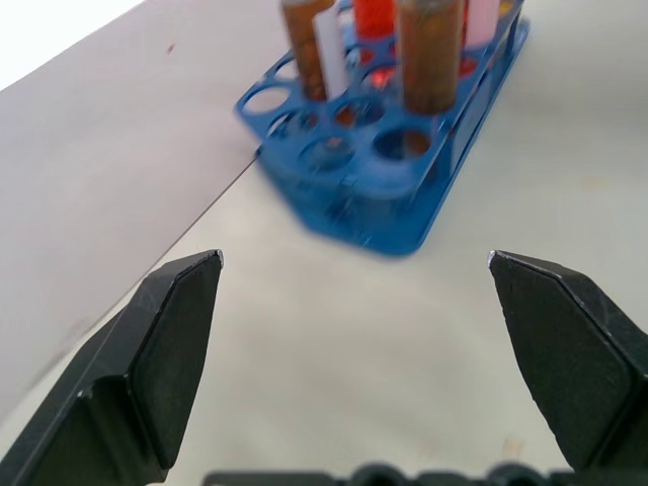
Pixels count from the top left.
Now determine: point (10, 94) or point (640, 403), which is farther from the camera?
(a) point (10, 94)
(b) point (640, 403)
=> a
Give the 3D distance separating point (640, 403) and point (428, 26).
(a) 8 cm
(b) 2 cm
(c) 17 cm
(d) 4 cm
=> c
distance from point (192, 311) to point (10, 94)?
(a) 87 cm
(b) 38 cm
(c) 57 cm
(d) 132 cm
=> c
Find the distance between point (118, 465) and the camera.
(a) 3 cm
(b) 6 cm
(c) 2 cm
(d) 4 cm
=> b
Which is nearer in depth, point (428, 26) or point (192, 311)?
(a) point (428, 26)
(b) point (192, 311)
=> b
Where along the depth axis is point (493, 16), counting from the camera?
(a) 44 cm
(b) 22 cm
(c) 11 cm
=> b
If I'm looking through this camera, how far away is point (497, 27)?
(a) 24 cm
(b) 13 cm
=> a
